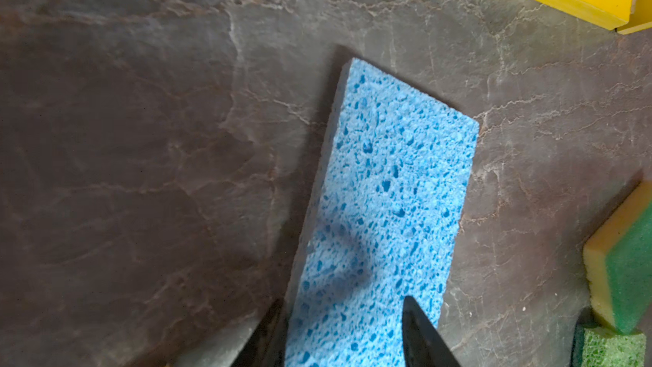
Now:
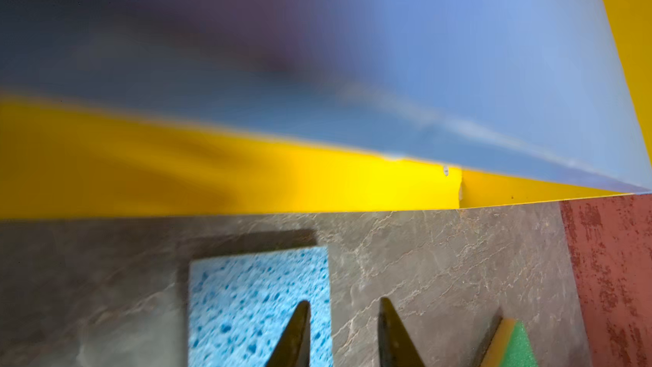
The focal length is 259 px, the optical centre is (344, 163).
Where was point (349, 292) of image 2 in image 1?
[485, 81]
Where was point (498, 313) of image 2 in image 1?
[638, 176]
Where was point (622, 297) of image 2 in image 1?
out of view
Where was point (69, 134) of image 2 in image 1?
out of view
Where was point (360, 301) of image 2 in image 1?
[497, 96]
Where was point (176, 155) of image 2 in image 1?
out of view
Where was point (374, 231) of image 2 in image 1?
[519, 21]
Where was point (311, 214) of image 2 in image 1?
out of view
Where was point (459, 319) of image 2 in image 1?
[595, 162]
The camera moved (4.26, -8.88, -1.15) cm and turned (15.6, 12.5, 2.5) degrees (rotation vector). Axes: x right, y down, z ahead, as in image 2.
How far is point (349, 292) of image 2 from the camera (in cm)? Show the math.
In image 1: (485, 81)
Lens distortion: small, but non-square pixels can throw off triangulation
Estimated depth: about 18.3 cm
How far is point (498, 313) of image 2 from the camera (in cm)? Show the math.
In image 1: (638, 176)
Lens distortion: small, but non-square pixels can throw off triangulation
Estimated depth: about 29.7 cm
